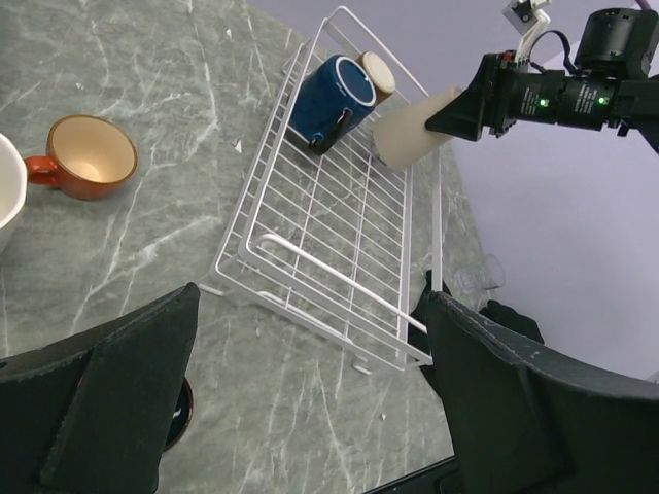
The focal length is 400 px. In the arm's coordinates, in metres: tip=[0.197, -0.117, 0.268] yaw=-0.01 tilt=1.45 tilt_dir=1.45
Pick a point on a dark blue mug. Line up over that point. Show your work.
Dark blue mug: at (337, 95)
Going straight down, the gripper lands at: (102, 391)
Offset right in the image: about 0.129 m
Offset up in the image: about 0.336 m
Image right, in the arm's axes = (cos(yaw), sin(yaw)) = (cos(-0.01), sin(-0.01)) = (1.000, -0.010)
Image up, in the arm's axes = (-sin(yaw), cos(yaw)) = (0.010, 1.000)
Move = offset right * image right + offset up * image up = 0.129 * (1.000, -0.010) + 0.336 * (0.010, 1.000) = (0.132, 0.335) m
Target = tip + move = (0.197, -0.117) + (0.132, 0.335) = (0.329, 0.218) m
Distance to move = sqrt(0.132^2 + 0.335^2) = 0.360 m
Lined up to begin with (within 0.02 m)? 0.360 >= 0.02, so no
